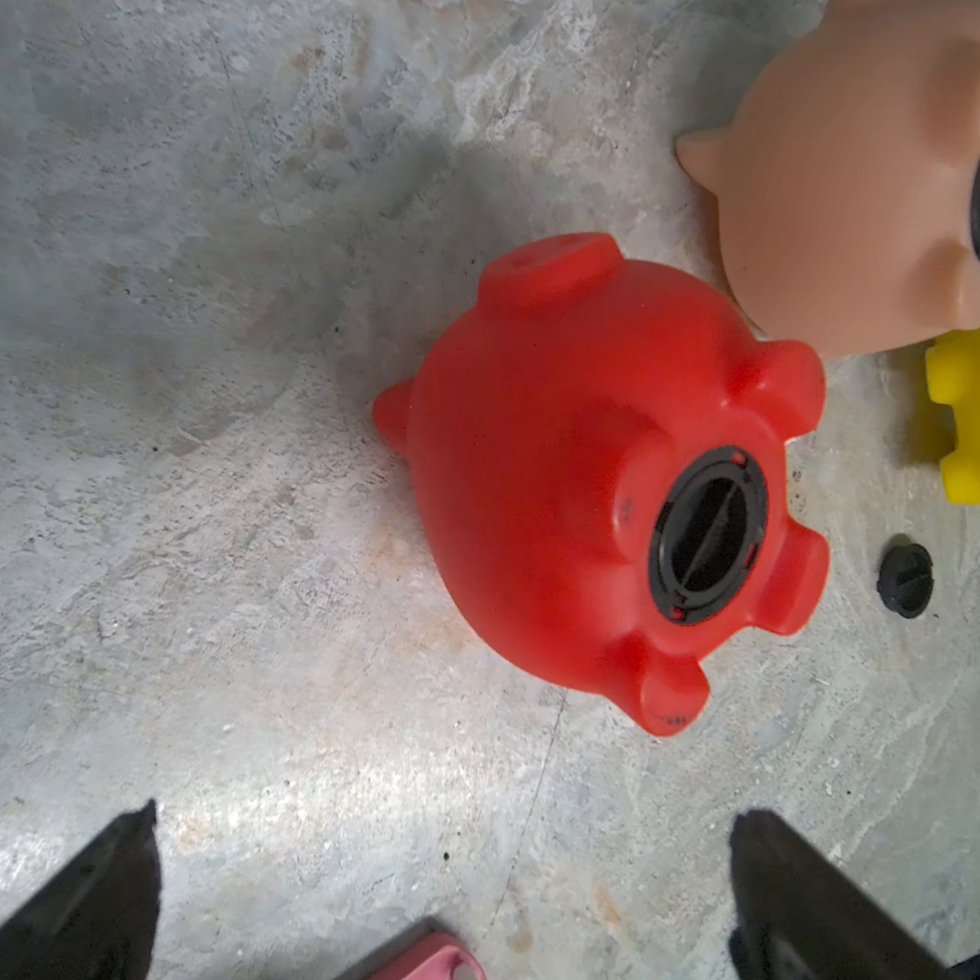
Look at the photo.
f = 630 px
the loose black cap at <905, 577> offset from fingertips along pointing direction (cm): 21
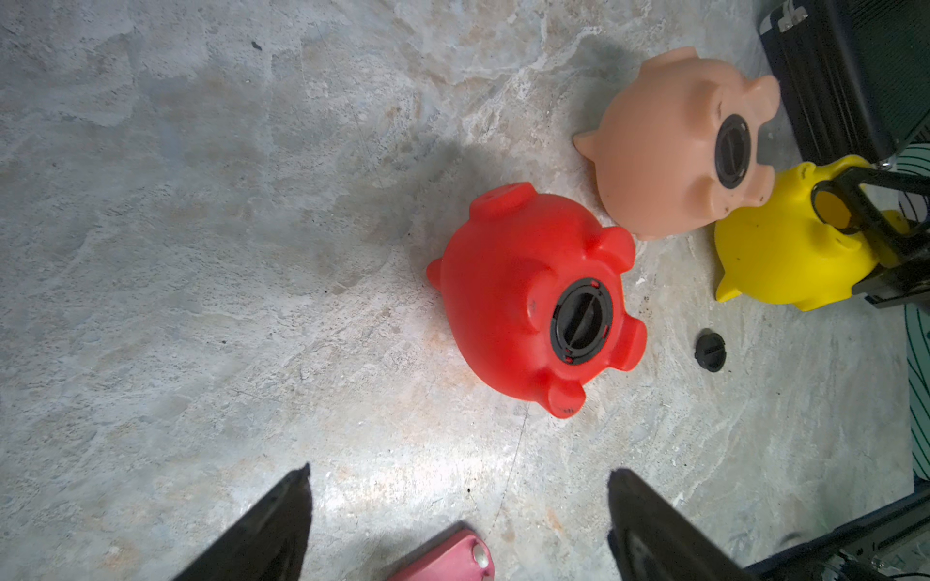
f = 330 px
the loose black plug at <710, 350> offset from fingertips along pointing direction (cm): 21
